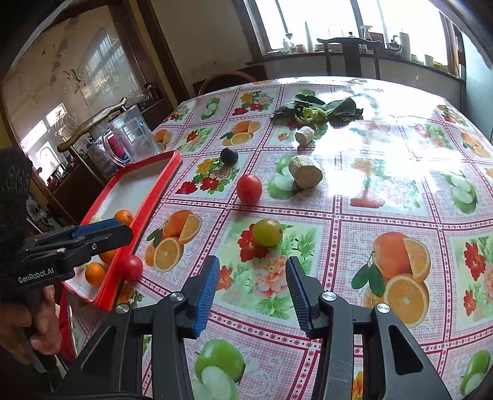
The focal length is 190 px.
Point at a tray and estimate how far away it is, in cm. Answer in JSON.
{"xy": [137, 186], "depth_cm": 34.1}
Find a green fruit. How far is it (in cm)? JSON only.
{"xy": [219, 353], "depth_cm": 12.0}
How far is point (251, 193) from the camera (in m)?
0.20
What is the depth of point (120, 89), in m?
1.05
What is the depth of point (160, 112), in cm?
131.9
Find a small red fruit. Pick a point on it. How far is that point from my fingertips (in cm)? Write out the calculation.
Where the fingertips would meet: at (252, 264), depth ≈ 12.9 cm
Small red fruit: at (249, 186), depth ≈ 20.4 cm
Ahead = object depth - fingertip depth = 20.4 - 12.9 = 7.5 cm
Right of the fingertips ≈ -0.3 cm
Down from the fingertips ≈ -6.3 cm
Total distance = √(ahead² + right² + down²) = √(7.5² + (-0.3)² + (-6.3)²) = 9.8 cm
